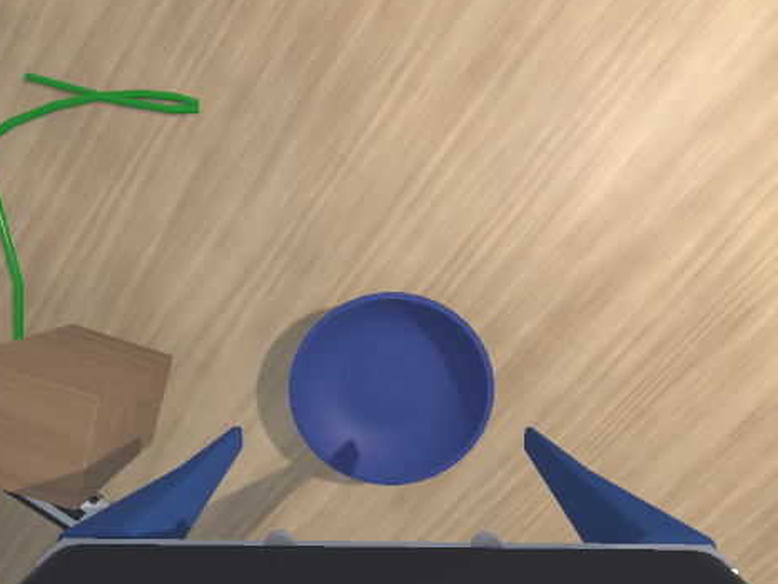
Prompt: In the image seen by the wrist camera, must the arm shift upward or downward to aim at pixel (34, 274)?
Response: up

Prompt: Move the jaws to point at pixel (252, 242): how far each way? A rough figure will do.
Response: left 63 millimetres, up 63 millimetres

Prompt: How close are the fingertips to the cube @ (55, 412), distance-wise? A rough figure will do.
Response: about 126 millimetres

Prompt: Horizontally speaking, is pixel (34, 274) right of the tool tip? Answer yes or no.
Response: no

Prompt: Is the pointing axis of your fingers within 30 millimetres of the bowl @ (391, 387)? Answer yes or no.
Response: yes

